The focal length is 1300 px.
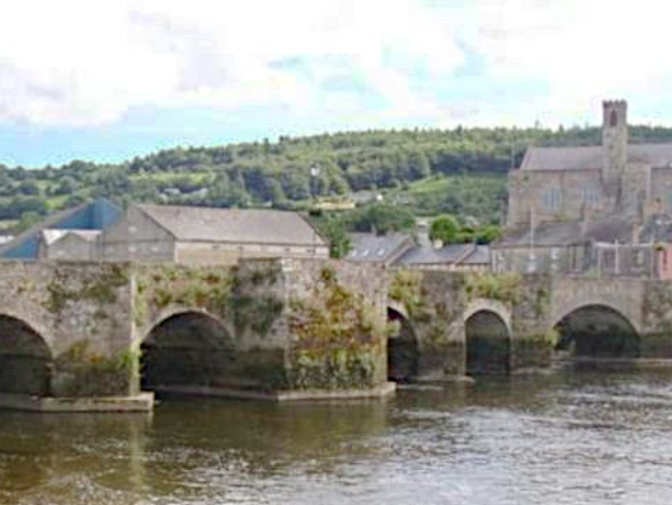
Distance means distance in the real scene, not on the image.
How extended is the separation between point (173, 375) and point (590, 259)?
35.3 meters

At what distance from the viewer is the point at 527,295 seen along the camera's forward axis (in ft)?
148

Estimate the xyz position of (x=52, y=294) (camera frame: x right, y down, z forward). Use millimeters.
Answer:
(-6347, 938, 28976)

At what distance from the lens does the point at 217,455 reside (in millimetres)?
24615

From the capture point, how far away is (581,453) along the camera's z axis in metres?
26.0

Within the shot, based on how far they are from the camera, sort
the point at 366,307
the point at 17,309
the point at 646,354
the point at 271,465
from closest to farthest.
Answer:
the point at 271,465, the point at 17,309, the point at 366,307, the point at 646,354

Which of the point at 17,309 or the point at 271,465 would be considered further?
the point at 17,309

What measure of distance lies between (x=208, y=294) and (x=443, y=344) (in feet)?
33.3

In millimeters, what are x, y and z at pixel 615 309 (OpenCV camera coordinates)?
(10646, 2184, 50005)

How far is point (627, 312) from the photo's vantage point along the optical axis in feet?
165

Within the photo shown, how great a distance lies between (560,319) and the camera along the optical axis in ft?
165

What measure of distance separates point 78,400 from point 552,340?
21056mm

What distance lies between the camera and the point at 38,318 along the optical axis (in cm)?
2875

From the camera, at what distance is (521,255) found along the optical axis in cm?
7009

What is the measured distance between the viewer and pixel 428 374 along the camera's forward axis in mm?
39855

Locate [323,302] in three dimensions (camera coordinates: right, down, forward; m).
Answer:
(-0.33, 1.30, 33.57)

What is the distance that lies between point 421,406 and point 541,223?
153 ft

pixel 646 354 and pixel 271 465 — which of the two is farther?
pixel 646 354

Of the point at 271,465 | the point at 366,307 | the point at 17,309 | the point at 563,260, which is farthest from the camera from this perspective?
the point at 563,260

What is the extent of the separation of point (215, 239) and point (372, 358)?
3669 cm

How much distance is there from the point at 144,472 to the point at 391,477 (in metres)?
4.30

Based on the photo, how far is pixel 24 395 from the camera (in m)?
30.1

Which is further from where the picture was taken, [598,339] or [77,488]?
[598,339]
